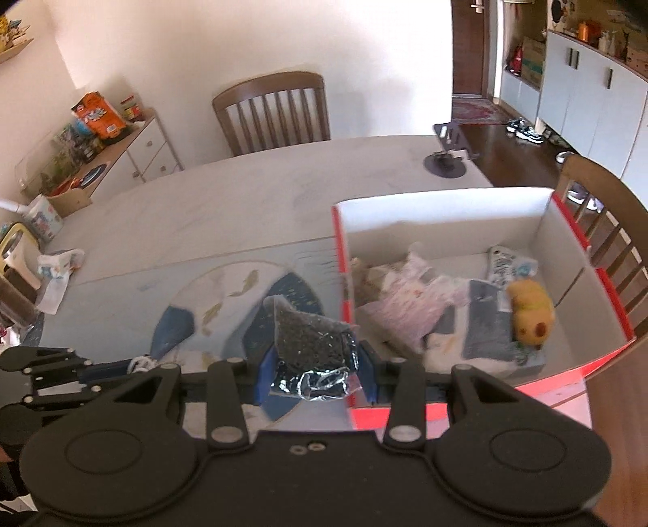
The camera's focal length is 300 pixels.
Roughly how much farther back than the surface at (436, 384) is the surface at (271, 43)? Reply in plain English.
0.793m, approximately.
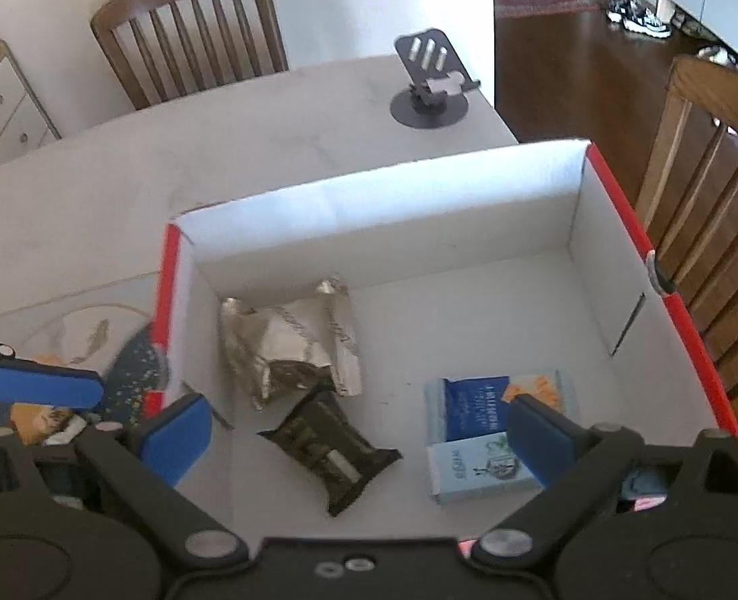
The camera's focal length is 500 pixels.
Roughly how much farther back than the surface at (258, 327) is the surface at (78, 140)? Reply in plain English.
0.258m, approximately.
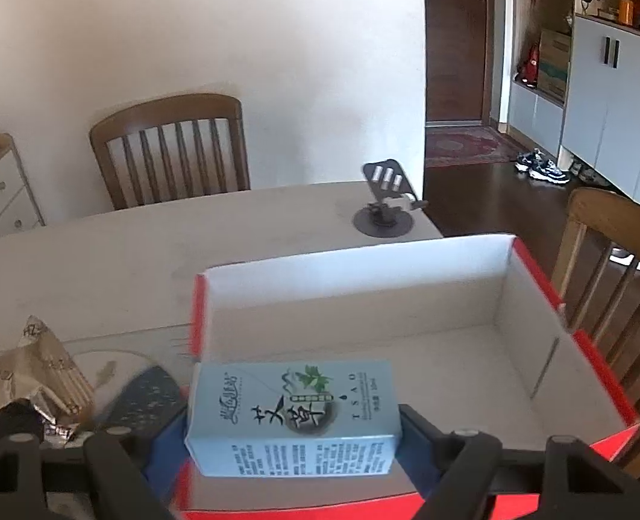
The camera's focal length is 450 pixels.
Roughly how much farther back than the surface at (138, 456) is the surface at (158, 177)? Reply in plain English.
1.192m, approximately.
